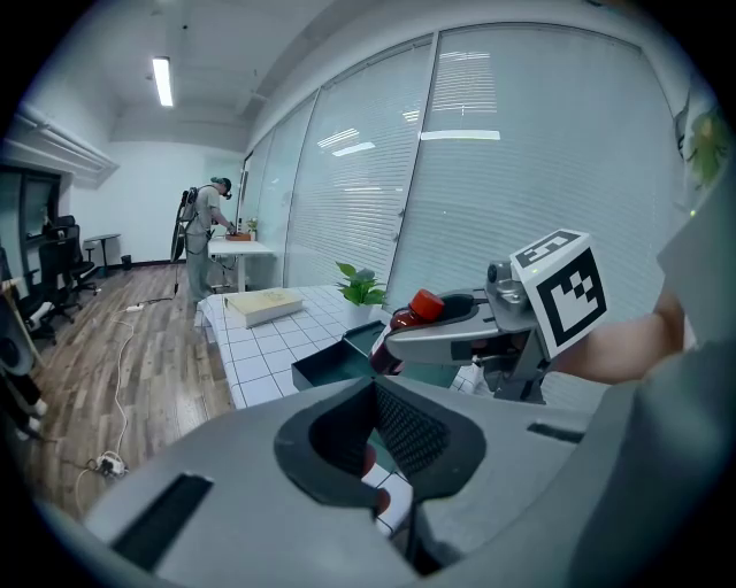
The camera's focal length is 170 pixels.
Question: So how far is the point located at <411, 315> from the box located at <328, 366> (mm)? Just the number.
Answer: 276

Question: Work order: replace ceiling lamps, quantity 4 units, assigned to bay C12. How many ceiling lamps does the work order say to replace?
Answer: 4 units

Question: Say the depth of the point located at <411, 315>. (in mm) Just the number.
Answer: 171

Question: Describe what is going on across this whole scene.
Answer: A gripper is held over a table covered with a white grid-patterned cloth, and another gripper with a black-and-white marker cube holds a dark red container with a red cap. A potted plant, a dark green tray and a thick pale book-like object are on the table. In the background, someone wearing a backpack and headgear stands at a white table beside a long wall of glass.

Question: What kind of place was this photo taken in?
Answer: It was taken in an indoor office-like room with a wood-look floor and a wall of glass panels with blinds.

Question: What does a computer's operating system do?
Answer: It manages the hardware and lets other programs run and share the computer's resources.

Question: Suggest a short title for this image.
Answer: Grippers at work in an office

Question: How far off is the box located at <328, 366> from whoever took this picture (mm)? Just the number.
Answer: 366

